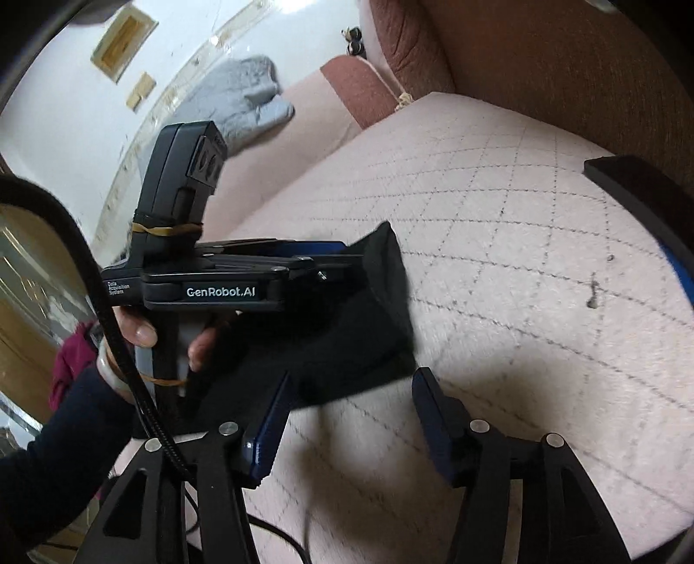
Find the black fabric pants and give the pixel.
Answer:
(369,321)

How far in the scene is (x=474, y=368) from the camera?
0.117 m

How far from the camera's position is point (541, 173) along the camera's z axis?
155 mm

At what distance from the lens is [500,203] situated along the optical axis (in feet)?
0.536

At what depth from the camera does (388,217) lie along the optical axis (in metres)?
0.237

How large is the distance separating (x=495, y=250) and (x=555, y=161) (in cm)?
12.5

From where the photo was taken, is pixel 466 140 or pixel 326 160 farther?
pixel 326 160

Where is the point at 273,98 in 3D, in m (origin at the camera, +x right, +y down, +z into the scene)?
(-0.191, -0.532, 0.508)

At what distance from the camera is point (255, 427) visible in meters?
0.080

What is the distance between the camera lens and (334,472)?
5.01 inches

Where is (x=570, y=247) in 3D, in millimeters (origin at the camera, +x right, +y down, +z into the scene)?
(127, -34, 111)

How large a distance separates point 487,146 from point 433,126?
142 mm

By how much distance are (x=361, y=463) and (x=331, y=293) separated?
0.359 ft

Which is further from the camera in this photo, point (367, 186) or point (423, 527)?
point (367, 186)

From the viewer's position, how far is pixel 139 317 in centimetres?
13.0

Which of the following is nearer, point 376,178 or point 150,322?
point 150,322

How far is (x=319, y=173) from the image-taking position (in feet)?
1.517

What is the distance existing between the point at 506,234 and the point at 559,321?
0.234 ft
